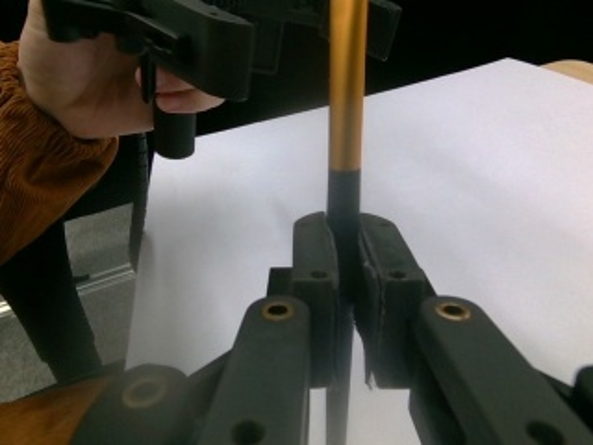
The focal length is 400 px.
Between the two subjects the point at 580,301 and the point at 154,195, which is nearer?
the point at 580,301

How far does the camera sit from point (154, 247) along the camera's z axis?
1.126 feet

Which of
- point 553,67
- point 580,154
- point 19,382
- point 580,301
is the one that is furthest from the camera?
point 19,382

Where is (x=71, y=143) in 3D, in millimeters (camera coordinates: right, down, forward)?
(-147, -51, 264)

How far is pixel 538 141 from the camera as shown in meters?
0.367

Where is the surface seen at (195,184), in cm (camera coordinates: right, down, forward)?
(-10.4, -3.9, 41.7)

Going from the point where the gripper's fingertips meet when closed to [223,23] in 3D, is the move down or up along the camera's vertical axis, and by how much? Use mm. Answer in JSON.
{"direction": "up", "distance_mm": 60}

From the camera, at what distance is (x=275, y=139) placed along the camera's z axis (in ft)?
1.536

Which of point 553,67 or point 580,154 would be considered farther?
point 553,67

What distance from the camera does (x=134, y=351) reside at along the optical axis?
0.844ft

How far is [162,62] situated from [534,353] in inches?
8.75

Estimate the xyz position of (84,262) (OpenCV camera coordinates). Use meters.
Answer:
(-0.758, 0.143, 1.451)

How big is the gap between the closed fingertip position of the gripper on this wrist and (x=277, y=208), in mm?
246

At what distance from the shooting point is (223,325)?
0.262 meters

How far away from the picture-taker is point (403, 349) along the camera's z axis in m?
0.078

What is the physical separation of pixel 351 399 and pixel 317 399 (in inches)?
0.68

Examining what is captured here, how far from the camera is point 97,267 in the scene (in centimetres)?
140.9

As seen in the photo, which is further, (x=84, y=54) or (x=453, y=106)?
(x=453, y=106)

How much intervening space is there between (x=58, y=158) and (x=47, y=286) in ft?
0.703

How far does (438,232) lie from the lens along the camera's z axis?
295 millimetres

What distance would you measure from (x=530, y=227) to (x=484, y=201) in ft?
0.140

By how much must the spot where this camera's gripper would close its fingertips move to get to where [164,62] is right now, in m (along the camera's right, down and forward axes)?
(-0.055, -0.059, 0.020)

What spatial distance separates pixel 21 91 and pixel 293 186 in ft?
0.714

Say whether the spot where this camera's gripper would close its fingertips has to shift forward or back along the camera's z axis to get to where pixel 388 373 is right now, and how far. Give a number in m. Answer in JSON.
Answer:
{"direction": "back", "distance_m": 0.033}

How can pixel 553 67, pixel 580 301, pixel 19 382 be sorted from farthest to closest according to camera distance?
1. pixel 19 382
2. pixel 553 67
3. pixel 580 301

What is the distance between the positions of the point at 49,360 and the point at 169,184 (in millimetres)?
258

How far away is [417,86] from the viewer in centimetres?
52.2
